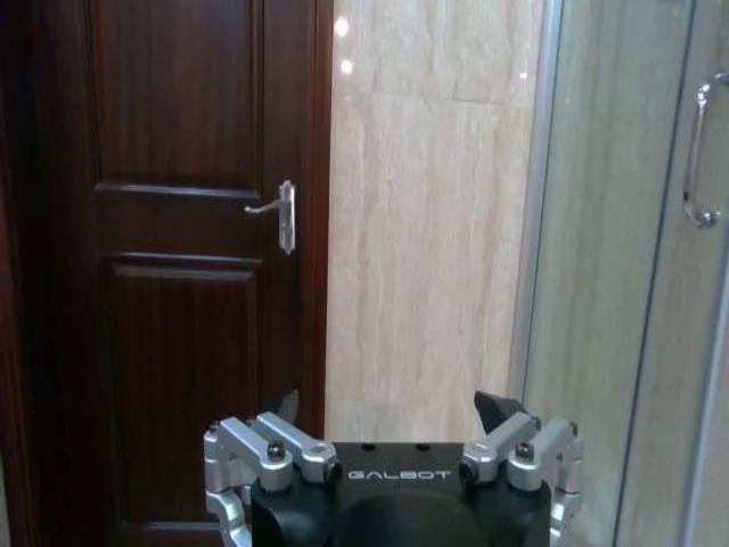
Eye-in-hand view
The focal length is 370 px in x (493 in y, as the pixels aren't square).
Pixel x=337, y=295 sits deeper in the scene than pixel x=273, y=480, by 0.833m.
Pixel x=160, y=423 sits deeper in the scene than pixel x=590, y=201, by 0.315m.
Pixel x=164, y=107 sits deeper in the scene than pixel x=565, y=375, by 0.155m.
